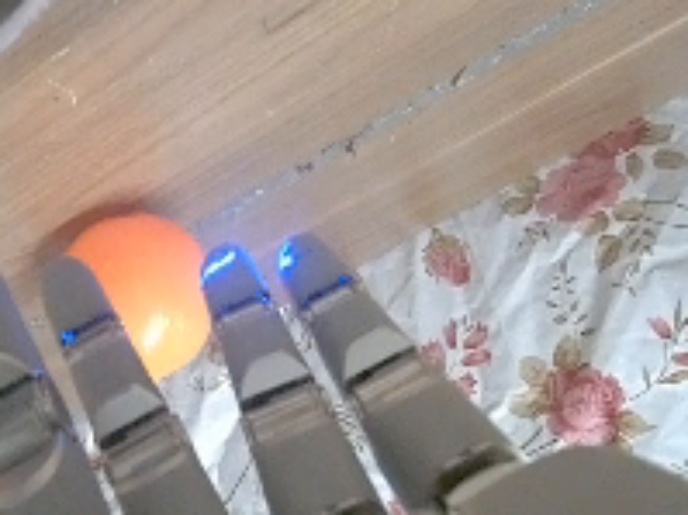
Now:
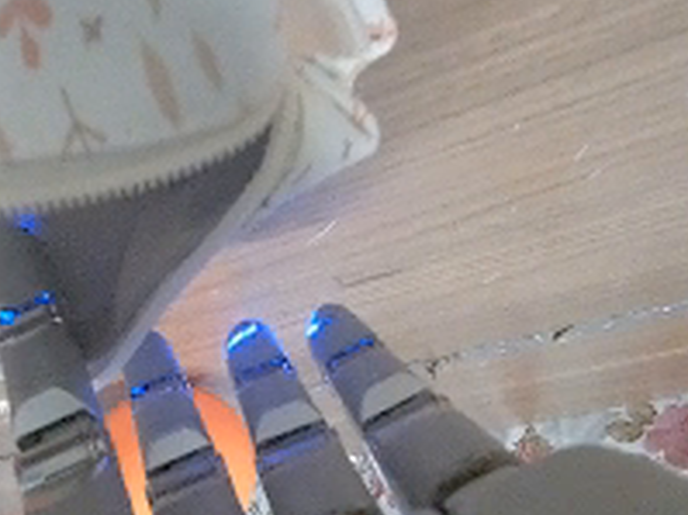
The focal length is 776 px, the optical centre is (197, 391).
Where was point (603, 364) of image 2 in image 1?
[493, 121]
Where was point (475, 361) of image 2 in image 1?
[377, 138]
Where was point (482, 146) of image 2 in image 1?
out of view
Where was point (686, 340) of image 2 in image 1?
[561, 72]
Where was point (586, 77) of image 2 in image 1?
out of view
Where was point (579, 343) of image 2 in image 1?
[472, 92]
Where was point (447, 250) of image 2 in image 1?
out of view
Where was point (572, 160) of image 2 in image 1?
out of view
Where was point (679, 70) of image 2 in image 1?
out of view
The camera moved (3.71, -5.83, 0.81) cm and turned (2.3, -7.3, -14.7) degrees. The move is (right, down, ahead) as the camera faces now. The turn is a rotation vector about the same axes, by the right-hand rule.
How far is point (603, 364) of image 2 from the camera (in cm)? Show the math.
Same point in image 1: (493, 121)
Lens distortion: small, but non-square pixels can throw off triangulation
Depth ~ 42.8 cm
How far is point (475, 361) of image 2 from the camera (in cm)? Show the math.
Same point in image 1: (377, 138)
Lens distortion: small, but non-square pixels can throw off triangulation
Depth ~ 38.5 cm
